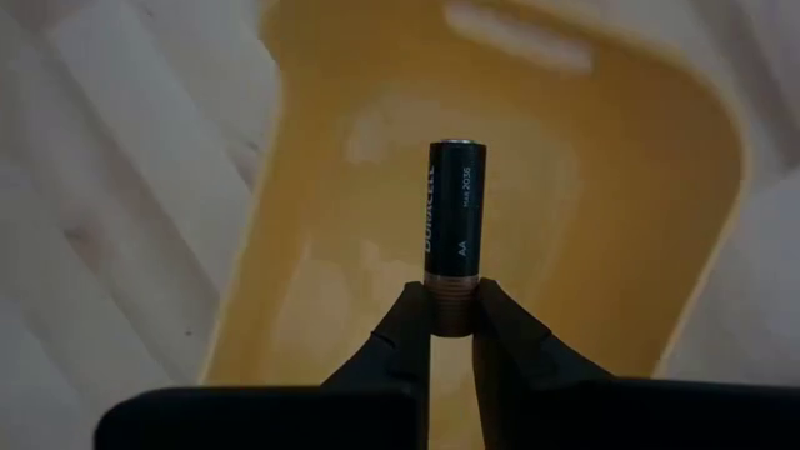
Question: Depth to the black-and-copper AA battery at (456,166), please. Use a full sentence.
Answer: The camera sees the black-and-copper AA battery at (456,166) at a depth of 0.093 metres.

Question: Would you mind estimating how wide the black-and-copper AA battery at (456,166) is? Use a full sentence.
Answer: The black-and-copper AA battery at (456,166) is approximately 0.013 metres in width.

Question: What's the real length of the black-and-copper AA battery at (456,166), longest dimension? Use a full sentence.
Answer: Along its longest axis, the black-and-copper AA battery at (456,166) measures 0.045 metres.

